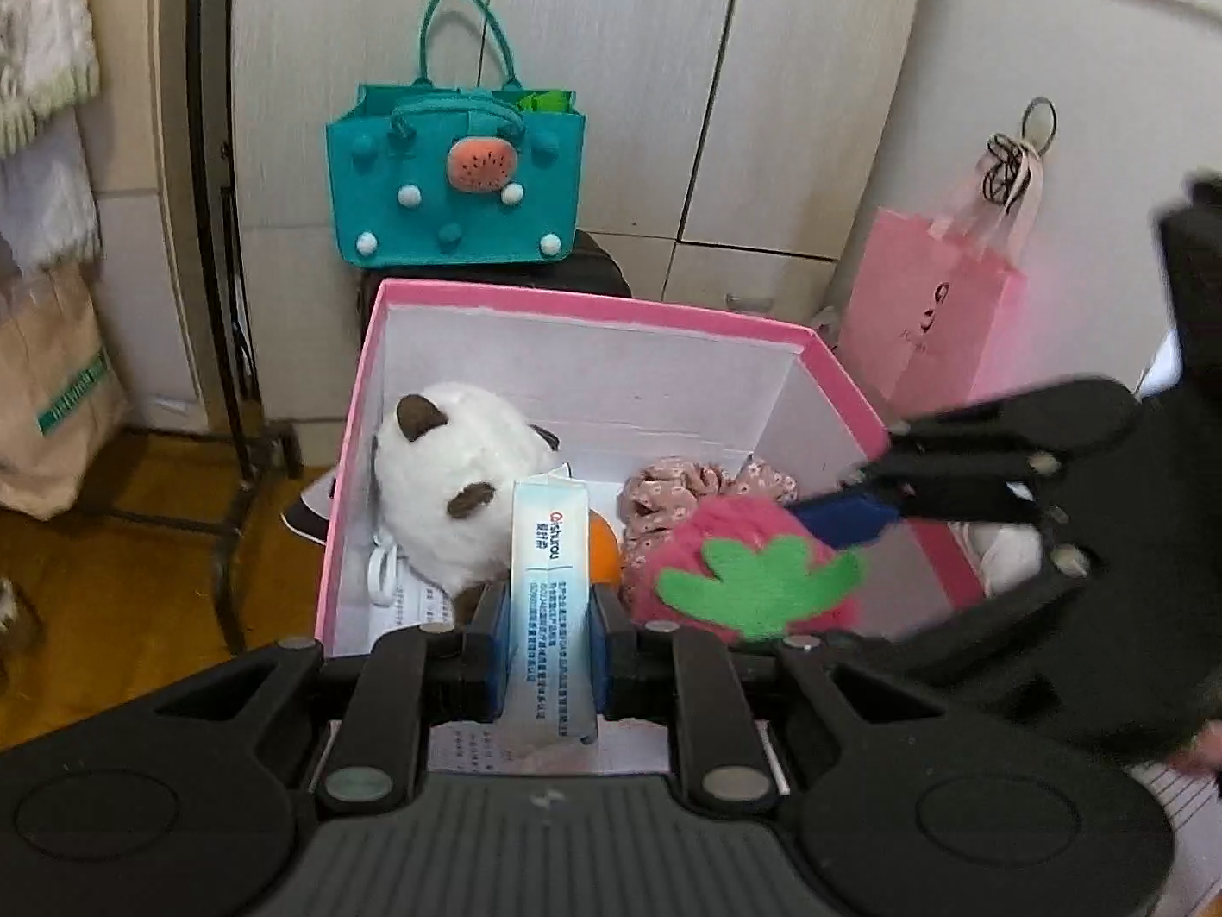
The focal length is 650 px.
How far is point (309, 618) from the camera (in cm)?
98.4
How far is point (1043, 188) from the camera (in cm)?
61.3
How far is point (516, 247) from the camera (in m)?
0.79
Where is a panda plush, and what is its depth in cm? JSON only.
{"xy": [455, 446], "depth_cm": 24.0}
